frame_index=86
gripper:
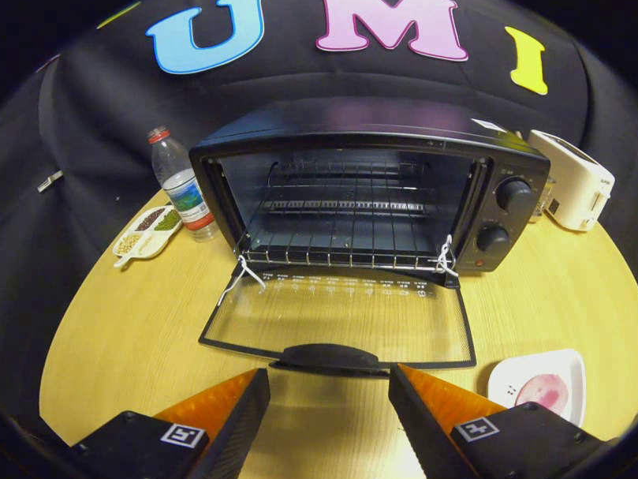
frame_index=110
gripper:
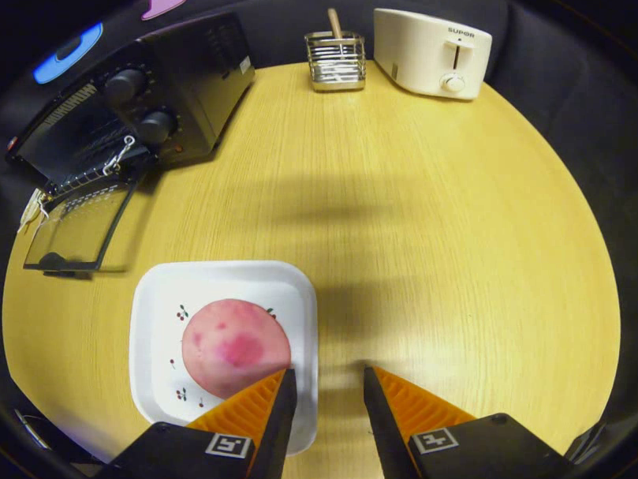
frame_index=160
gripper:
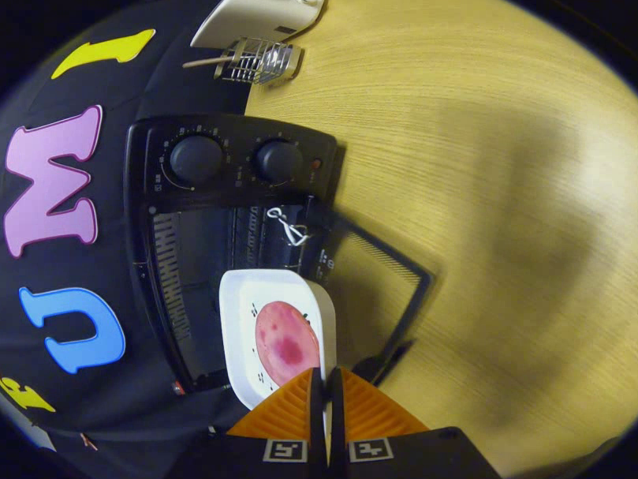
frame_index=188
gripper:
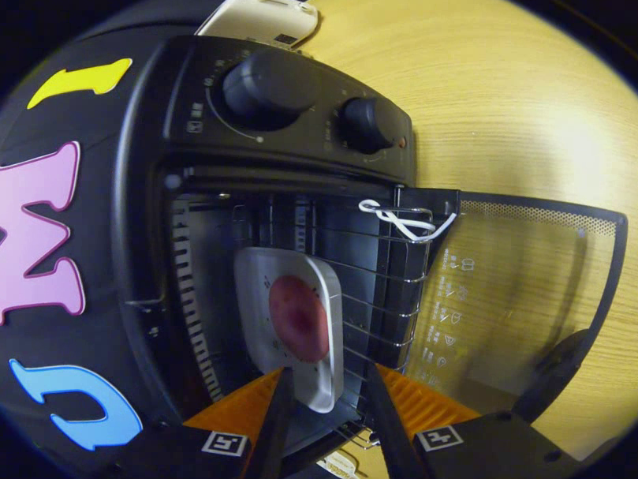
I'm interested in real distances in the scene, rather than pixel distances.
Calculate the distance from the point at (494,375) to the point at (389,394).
120 millimeters.

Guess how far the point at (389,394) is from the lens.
97 millimeters.

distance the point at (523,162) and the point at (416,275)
117 millimeters.

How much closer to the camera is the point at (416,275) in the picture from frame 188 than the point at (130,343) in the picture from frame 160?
397 millimeters.

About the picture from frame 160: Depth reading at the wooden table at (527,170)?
117 millimeters.

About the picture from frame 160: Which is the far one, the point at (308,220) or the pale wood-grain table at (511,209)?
The point at (308,220).

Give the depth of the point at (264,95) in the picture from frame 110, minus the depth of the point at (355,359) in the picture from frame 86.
69 millimeters.

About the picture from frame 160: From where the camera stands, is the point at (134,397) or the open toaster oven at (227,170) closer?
The open toaster oven at (227,170).

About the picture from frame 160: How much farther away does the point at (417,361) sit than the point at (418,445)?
149 millimeters.

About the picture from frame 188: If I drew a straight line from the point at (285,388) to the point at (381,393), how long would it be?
49 millimeters.

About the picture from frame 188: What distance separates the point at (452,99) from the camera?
148 millimeters.

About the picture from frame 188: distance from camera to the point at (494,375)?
141 millimeters.

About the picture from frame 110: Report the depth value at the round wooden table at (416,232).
185 millimeters.

